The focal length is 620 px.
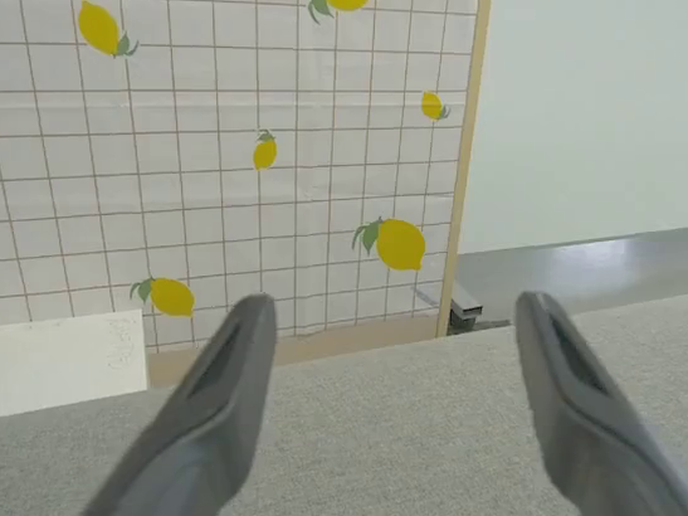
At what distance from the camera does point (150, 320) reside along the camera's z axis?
0.85 m

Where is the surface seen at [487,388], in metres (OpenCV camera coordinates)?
(0.084, 0.076, 0.355)

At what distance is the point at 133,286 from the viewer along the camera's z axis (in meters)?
0.82

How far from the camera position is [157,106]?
0.73m

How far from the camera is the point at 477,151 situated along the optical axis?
1.11 meters

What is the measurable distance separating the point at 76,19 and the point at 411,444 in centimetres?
59.5

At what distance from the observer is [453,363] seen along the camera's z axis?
1.254 ft

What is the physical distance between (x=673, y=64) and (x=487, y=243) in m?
0.51

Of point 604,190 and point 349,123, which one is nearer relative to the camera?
point 349,123

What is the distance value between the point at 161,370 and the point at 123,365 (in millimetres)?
163

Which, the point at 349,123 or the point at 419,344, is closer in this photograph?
the point at 419,344

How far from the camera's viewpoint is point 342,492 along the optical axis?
27.6 centimetres

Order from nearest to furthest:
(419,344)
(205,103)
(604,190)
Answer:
(419,344), (205,103), (604,190)

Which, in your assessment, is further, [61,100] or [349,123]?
[349,123]

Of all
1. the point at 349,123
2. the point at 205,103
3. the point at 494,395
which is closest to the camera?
the point at 494,395

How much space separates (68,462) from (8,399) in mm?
430

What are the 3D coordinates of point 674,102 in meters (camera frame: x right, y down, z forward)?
(0.670, -0.316, 1.211)

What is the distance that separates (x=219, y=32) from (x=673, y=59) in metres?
0.91

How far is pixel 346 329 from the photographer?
959mm

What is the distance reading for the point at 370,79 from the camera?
0.80m

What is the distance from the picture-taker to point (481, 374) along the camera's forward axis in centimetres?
37.1

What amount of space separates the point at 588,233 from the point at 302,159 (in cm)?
74.6

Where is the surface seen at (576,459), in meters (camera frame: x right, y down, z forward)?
(0.030, 0.026, 0.076)
